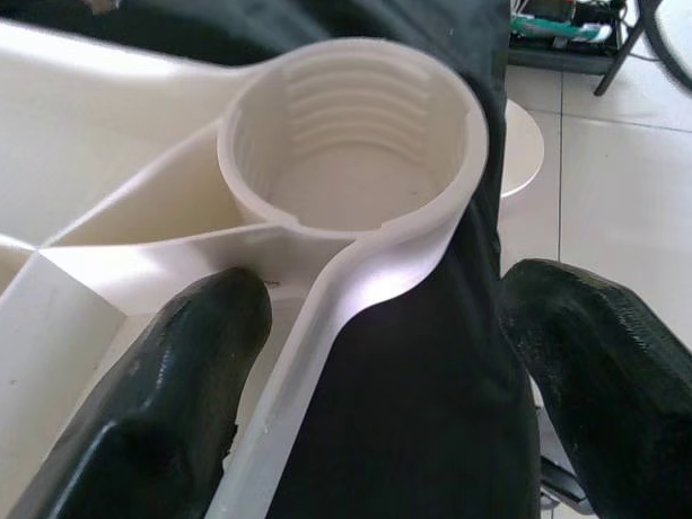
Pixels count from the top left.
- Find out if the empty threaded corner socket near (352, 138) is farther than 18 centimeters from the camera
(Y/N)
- N
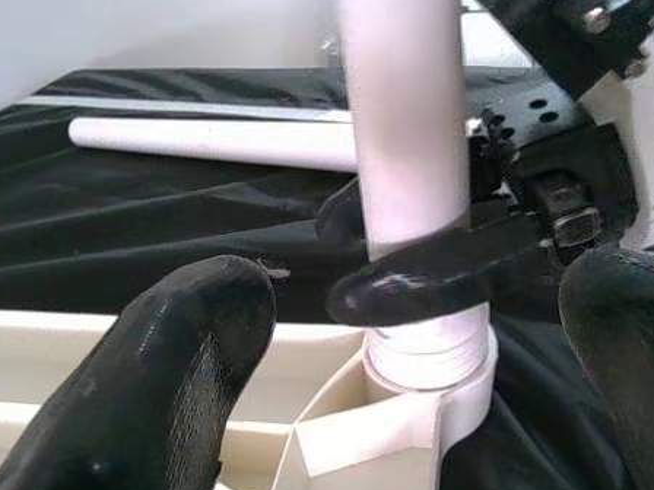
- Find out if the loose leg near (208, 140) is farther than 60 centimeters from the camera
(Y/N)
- N
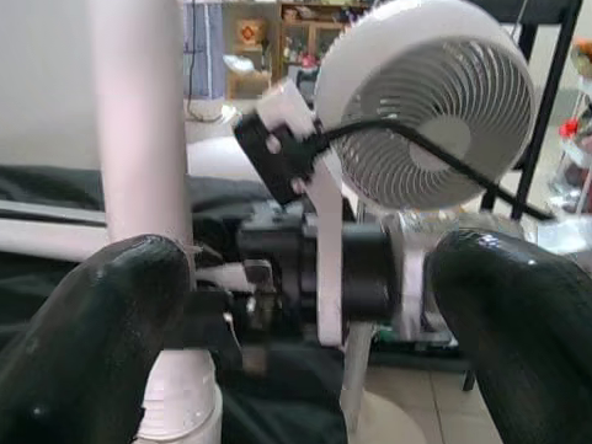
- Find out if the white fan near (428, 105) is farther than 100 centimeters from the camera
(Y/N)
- N
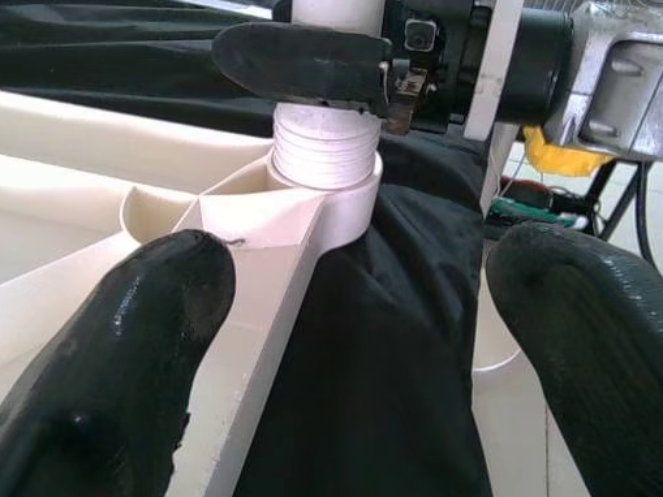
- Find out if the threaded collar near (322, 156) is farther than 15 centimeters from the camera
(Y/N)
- Y
